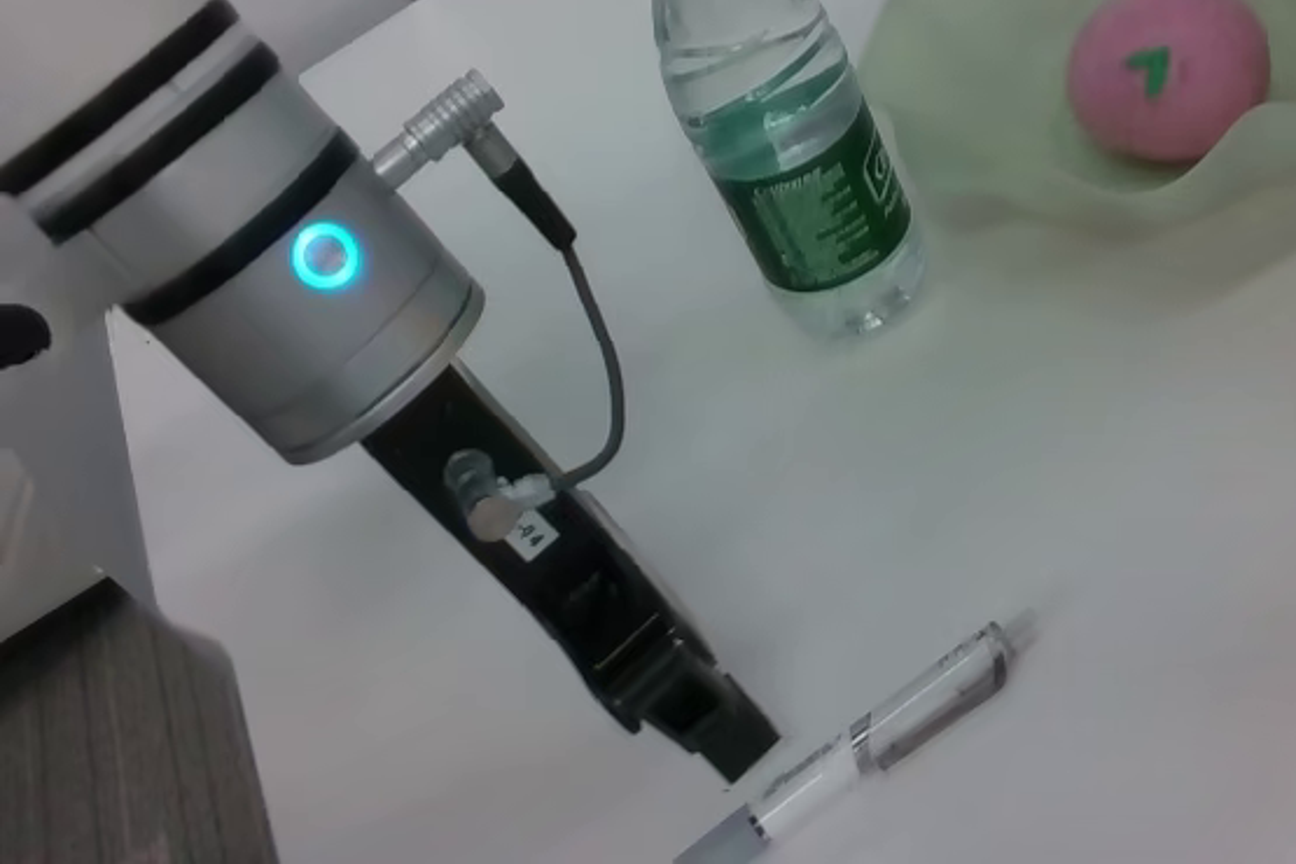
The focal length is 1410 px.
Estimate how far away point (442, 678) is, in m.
0.474
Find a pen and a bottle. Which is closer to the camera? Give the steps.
Pen: pixel (967, 676), depth ≈ 39.6 cm
Bottle: pixel (760, 80), depth ≈ 44.6 cm
Comparison: 39.6 < 44.6
Answer: pen
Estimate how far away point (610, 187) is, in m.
0.650
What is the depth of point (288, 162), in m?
0.292
